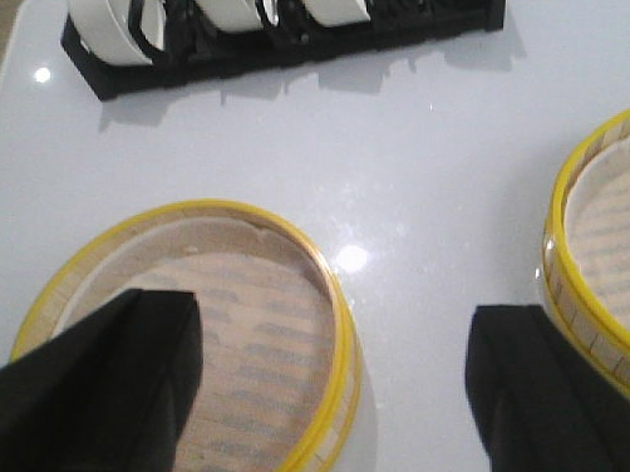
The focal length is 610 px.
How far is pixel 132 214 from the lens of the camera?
538mm

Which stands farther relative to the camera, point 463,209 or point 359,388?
point 463,209

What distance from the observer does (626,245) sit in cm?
39.8

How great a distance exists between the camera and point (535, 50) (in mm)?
541

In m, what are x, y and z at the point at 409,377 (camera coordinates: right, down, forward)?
(0.065, 0.096, 0.426)

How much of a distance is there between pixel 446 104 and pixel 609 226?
18.3cm

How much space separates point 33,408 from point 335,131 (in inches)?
18.91

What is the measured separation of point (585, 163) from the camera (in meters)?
0.414

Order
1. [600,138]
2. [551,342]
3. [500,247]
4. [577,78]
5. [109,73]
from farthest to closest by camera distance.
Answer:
[109,73] > [577,78] > [500,247] > [600,138] > [551,342]

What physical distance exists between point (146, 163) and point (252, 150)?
0.099 metres

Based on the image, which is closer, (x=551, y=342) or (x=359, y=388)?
(x=551, y=342)

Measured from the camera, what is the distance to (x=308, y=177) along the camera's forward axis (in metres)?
0.521

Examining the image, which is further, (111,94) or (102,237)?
(111,94)

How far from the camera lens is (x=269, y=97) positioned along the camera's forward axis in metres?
0.576

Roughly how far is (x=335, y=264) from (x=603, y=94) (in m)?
0.265

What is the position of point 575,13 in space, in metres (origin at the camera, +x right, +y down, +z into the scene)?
(0.241, -0.206, 0.554)

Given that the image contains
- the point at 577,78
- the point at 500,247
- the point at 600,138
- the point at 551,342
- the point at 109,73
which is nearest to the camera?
the point at 551,342

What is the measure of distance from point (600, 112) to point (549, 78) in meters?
0.054

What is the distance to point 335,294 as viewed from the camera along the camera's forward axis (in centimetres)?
40.2

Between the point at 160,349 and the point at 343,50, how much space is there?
519 mm

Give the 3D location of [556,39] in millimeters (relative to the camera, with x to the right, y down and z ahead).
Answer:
(218, -177, 541)

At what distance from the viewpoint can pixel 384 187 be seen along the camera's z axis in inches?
19.72

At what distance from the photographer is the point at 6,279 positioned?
0.527 metres
